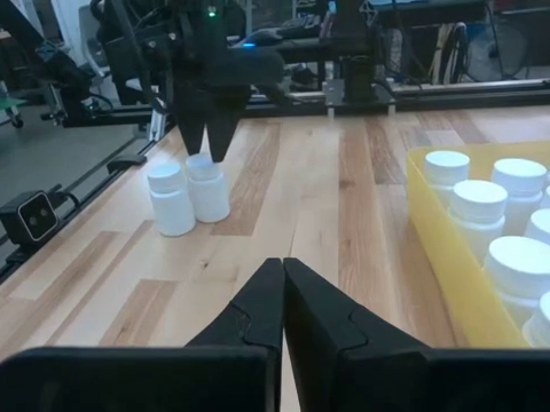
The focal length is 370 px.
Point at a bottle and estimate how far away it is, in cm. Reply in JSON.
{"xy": [167, 181], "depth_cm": 36.8}
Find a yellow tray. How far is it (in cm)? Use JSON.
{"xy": [480, 318], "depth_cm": 21.6}
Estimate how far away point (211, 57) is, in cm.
30.2
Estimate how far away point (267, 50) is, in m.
0.305
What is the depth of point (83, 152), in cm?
300.9
